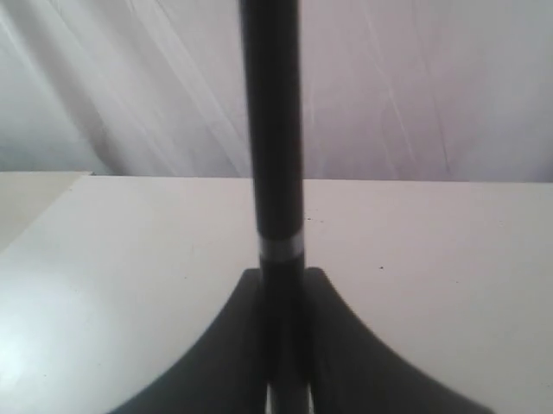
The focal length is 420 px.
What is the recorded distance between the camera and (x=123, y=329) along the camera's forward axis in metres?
0.557

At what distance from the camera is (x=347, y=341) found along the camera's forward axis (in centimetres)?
8.1

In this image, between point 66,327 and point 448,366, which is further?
point 66,327

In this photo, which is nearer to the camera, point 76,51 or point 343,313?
point 343,313

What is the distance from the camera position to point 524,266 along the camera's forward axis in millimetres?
396

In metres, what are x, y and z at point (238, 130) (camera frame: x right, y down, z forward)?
(-0.068, -0.105, 0.771)

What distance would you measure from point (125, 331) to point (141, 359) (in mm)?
60

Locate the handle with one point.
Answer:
(270, 129)

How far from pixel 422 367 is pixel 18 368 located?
1.738ft

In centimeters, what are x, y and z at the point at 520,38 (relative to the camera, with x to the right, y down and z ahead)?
(25.4, -15.6, 44.6)

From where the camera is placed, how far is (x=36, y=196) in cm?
104.1

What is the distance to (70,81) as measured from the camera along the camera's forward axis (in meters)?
0.915

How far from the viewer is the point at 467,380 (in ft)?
1.135

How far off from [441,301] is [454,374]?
7.1 centimetres

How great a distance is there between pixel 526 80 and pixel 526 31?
0.189ft

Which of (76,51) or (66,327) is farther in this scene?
(76,51)

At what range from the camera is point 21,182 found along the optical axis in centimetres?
116.4

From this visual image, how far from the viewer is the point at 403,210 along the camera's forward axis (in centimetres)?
51.1
